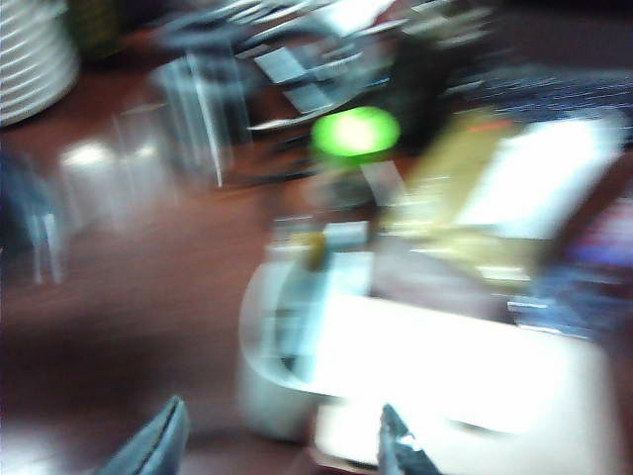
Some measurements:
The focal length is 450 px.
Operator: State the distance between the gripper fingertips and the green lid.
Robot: About 31 cm.
